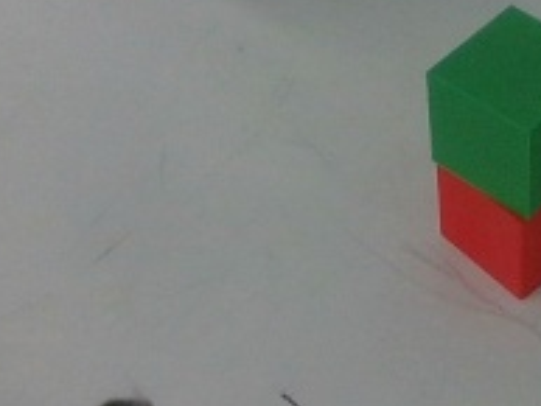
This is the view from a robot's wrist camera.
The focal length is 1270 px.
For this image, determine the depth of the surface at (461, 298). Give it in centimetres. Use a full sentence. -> The picture puts the surface at (461, 298) at a depth of 52.2cm.
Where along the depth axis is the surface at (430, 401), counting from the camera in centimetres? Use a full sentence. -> The surface at (430, 401) has a depth from the camera of 49.3cm.
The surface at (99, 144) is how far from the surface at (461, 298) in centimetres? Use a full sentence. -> distance from the surface at (461, 298) to the surface at (99, 144) is roughly 18.7cm
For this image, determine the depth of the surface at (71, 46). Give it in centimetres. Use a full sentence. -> From the viewpoint of this photo, the surface at (71, 46) is 64.6cm away.
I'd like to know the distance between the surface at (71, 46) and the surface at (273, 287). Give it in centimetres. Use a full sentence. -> The Euclidean distance from the surface at (71, 46) to the surface at (273, 287) measures 18.3cm.
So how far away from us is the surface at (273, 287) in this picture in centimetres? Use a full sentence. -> The surface at (273, 287) is at a depth of 53.8cm.
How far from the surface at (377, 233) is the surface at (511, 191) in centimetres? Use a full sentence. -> The distance of the surface at (511, 191) from the surface at (377, 233) is about 8.9cm.
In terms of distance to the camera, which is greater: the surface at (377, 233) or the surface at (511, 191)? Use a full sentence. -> Between the surface at (511, 191) and the surface at (377, 233), the one that lies farther from the camera is the surface at (377, 233).
